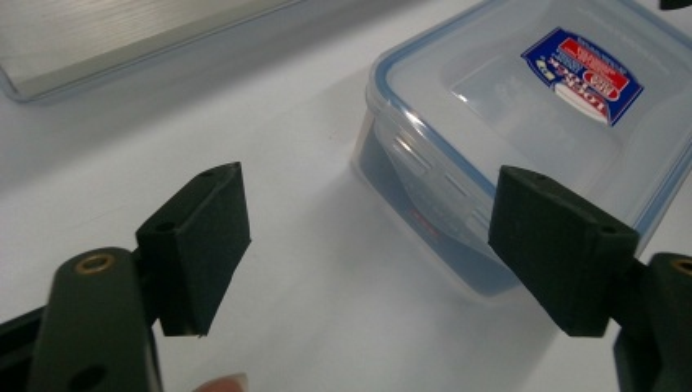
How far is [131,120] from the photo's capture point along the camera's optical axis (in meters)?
0.189

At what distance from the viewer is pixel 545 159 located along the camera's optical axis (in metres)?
0.143

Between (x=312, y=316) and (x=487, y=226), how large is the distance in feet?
0.278

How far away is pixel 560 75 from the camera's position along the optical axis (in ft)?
0.545

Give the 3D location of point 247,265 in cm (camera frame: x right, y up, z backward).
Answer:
(-4.6, -3.2, -16.5)

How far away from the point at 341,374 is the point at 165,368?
7.1cm

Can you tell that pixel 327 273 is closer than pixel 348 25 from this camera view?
Yes

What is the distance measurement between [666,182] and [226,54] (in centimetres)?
24.1

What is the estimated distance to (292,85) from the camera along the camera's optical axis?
22.5 centimetres

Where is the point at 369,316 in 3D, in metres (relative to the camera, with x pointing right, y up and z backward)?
(0.011, -0.056, -0.165)

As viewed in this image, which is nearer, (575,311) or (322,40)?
(575,311)

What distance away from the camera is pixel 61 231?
156 mm

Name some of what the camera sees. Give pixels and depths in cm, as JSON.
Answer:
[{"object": "box lid", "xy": [506, 105], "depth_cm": 15.2}, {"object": "sticker", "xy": [581, 75], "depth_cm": 16.9}]

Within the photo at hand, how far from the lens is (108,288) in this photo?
0.206 feet

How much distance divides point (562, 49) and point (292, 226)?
0.530ft

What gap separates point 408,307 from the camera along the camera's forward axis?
0.171 metres

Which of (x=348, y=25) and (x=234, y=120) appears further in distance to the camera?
(x=348, y=25)

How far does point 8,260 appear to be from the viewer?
14.6 centimetres
